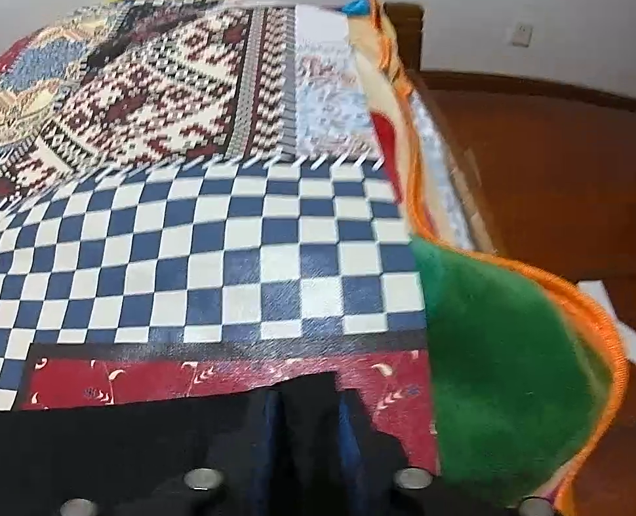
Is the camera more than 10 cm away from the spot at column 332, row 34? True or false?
True
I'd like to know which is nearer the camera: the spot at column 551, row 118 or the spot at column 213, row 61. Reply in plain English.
That's the spot at column 213, row 61.
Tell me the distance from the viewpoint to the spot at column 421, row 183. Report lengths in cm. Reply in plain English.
Estimated at 27.5 cm.
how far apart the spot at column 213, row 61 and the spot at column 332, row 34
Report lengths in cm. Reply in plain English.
Just about 11.8 cm.
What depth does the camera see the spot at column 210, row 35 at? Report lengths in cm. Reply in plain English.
About 37.5 cm from the camera.
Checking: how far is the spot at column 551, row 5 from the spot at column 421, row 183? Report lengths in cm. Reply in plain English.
They're about 145.4 cm apart.
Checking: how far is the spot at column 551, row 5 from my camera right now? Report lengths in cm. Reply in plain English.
109.8 cm from the camera.
